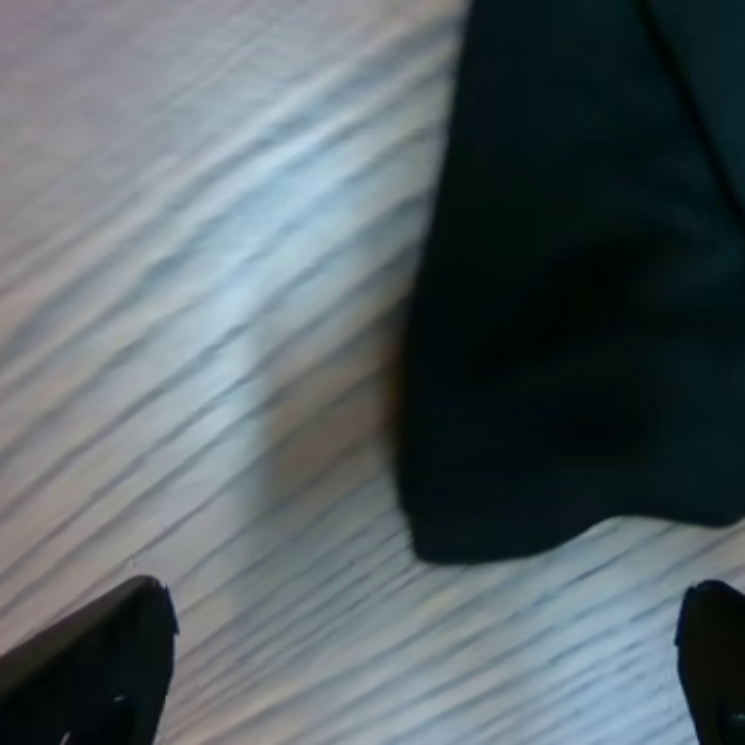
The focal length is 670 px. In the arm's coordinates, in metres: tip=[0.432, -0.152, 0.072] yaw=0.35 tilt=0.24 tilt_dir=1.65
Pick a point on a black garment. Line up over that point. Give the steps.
Black garment: pixel (702, 247)
Spot straight below the gripper: (406, 453)
Offset right in the picture ≈ 0.068 m
Offset up in the picture ≈ 0.050 m
Picture right, in the arm's axes = (cos(yaw), sin(yaw)) = (cos(0.35), sin(0.35)) = (0.939, 0.343)
Picture up, in the arm's axes = (-sin(yaw), cos(yaw)) = (-0.343, 0.939)
Move = offset right × picture right + offset up × picture up = 0.068 × (0.939, 0.343) + 0.050 × (-0.343, 0.939) = (0.047, 0.070) m
Target = tip + move = (0.432, -0.152) + (0.047, 0.070) = (0.479, -0.082) m
Length of the move = √(0.047² + 0.070²) = 0.084 m
Lined up before moving (within 0.02 m)? 0.084 ≥ 0.02, so no
